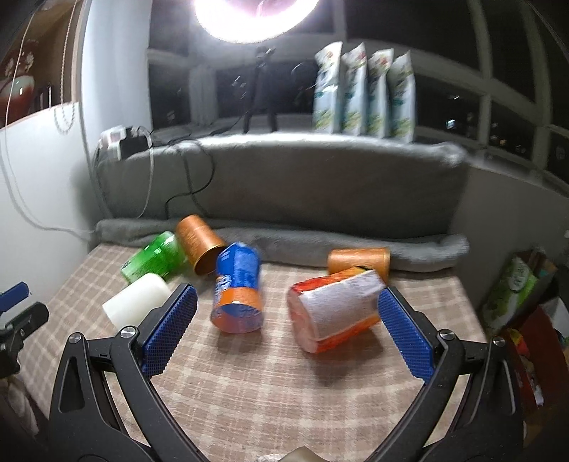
Operator: Does the blue-orange cup at (237, 290) surpass 3 cm in width? (Y/N)
Robot: Y
Operator: Which one's nearer, the red-orange cup at (336, 311) or the blue-orange cup at (237, 290)?
Robot: the red-orange cup
Operator: How much distance lies between the blue-orange cup at (237, 290) and the white cup at (137, 300), point to point? No need to be exact.
Robot: 13 cm
Operator: Estimate the camera's range to the white cup at (137, 300). No need to be exact.
Robot: 22 cm
